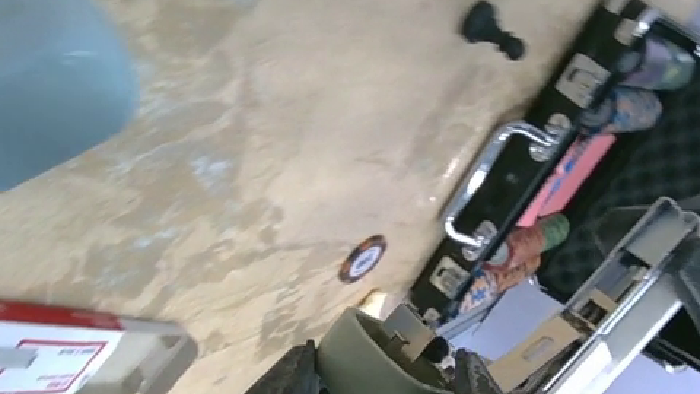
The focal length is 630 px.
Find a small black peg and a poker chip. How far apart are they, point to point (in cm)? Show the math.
Small black peg: pixel (479, 29), depth ≈ 30.3 cm
Poker chip: pixel (359, 264), depth ≈ 41.2 cm
Offset in the image plane ≈ 13.4 cm
Depth offset = 41.2 − 30.3 = 10.9 cm
Distance = √(offset in the image plane² + depth offset²) = √(13.4² + 10.9²) = 17.3 cm
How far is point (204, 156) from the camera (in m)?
0.23
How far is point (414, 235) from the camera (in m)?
0.46
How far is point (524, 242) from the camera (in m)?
0.55
